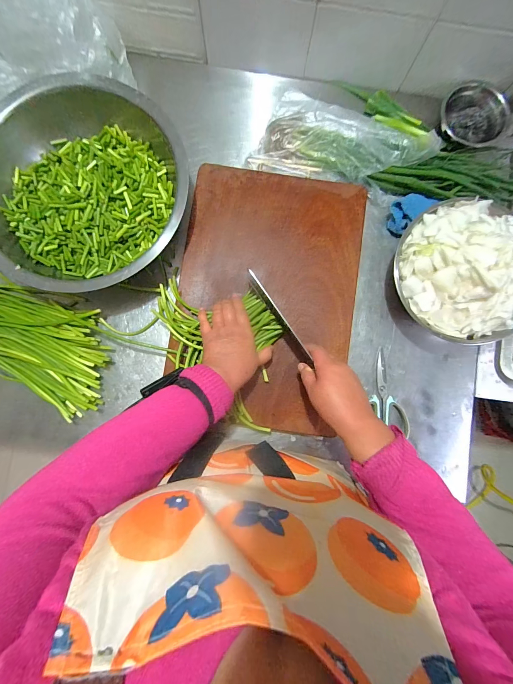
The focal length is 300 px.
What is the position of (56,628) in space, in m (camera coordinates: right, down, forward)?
(-0.103, 0.147, 0.152)

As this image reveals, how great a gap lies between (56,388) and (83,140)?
47.2 centimetres

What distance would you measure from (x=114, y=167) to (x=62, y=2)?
22.1 cm

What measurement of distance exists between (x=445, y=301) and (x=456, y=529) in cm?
33.7

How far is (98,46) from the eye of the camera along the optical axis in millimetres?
504

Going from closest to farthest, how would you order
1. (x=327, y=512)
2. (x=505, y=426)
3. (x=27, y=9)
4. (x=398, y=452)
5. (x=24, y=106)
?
(x=327, y=512) < (x=398, y=452) < (x=27, y=9) < (x=24, y=106) < (x=505, y=426)

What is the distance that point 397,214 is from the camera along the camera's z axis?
558 millimetres

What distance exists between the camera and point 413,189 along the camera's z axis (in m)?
0.570

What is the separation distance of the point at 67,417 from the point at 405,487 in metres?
0.552

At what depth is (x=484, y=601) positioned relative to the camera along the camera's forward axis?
26.9cm

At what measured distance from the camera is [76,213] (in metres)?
0.521

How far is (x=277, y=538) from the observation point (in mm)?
217

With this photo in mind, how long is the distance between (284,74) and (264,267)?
1.339 feet

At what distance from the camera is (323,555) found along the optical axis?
21.1 centimetres

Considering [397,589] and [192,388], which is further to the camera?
[192,388]

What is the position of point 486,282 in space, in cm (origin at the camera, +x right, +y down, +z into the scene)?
(34.4, -8.9, 44.4)

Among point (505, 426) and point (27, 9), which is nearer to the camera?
point (27, 9)

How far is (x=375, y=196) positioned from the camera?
0.571m

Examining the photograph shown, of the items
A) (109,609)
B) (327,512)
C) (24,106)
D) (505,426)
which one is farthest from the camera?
(505,426)

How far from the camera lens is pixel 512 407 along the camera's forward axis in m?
1.246

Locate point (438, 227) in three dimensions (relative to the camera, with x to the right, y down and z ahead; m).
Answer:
(0.304, -0.192, 0.496)

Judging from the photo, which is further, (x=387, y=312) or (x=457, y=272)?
(x=387, y=312)
